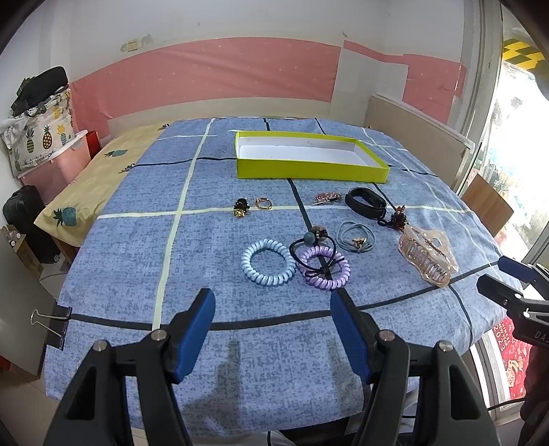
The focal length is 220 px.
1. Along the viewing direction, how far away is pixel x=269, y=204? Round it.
I'd estimate 29 centimeters.
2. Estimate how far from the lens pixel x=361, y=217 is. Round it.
It's 29 centimeters away.
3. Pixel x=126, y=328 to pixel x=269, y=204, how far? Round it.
Around 22 centimeters.
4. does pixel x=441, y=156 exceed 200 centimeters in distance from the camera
Nope
